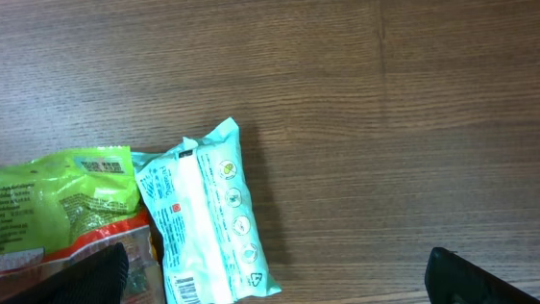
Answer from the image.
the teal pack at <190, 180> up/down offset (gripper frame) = Down: 1.4 in.
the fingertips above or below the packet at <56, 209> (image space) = Below.
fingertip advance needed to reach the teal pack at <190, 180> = 4.2 in.
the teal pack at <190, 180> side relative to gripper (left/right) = Left.
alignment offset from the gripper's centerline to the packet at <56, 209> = Left: 6.4 in, down: 2.5 in.
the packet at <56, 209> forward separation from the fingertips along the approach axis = 4.5 in.
